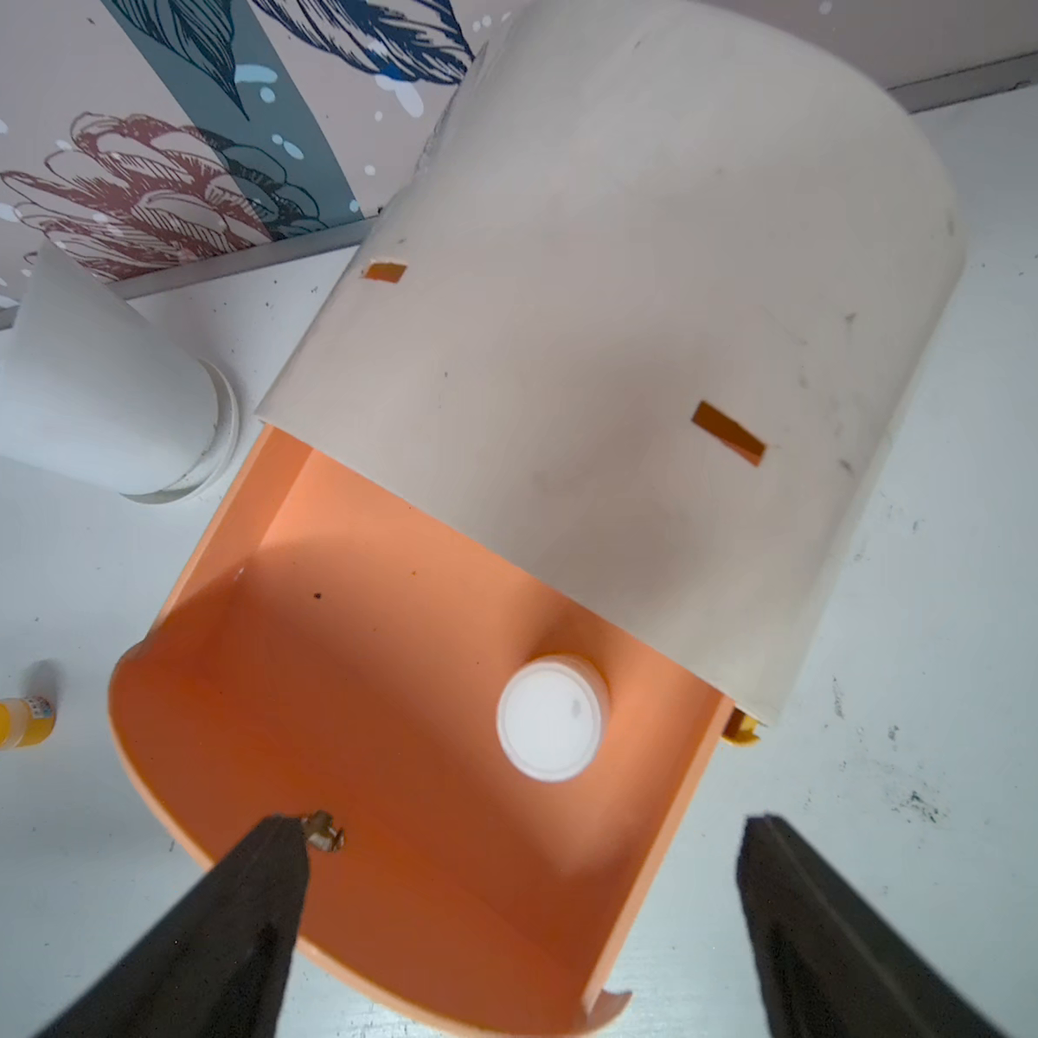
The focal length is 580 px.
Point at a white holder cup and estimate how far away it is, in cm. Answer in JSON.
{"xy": [112, 408], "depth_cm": 35.3}
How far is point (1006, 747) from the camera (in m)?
0.331
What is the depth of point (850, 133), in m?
0.166
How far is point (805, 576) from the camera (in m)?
0.170
